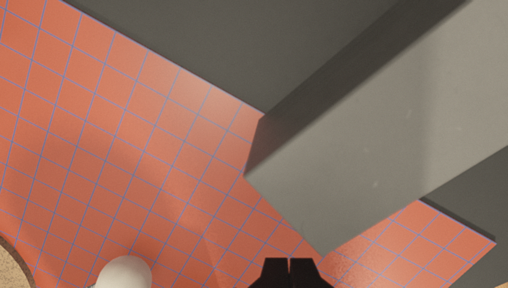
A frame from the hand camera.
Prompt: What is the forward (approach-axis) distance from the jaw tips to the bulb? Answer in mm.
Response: 15

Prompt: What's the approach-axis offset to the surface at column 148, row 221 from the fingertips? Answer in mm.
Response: 34

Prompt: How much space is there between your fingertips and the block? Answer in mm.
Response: 85

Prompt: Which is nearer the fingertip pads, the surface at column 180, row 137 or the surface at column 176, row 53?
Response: surface at column 180, row 137

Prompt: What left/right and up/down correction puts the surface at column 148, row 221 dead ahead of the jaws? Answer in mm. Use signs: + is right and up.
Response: [-71, 0]

